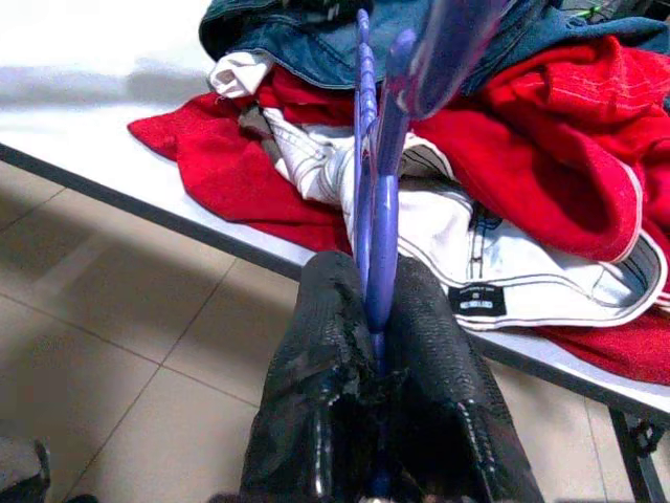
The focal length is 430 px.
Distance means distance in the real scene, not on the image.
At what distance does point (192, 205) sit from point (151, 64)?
21.4 cm

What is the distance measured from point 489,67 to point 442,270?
0.13 m

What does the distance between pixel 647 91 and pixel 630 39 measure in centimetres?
5.6

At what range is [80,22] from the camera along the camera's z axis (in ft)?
1.41

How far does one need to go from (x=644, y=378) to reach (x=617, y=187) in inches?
5.13

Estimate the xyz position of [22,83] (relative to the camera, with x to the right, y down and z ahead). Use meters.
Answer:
(-0.247, -0.131, 0.330)

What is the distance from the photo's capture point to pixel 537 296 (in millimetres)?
254

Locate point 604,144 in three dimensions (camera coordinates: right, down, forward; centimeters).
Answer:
(16.8, -6.6, 26.1)

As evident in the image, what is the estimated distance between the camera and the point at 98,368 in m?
0.86

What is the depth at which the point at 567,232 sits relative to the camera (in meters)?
0.26

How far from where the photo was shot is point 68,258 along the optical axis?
986mm

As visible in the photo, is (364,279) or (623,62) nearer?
(364,279)

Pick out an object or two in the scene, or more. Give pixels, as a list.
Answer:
- thin purple hanger (374, 190)

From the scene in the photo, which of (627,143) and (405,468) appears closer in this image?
(405,468)

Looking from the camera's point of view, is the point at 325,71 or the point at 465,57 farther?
the point at 325,71

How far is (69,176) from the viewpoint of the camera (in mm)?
276

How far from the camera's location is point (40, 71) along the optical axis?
1.144 ft

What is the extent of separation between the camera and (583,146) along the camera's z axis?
0.25 meters
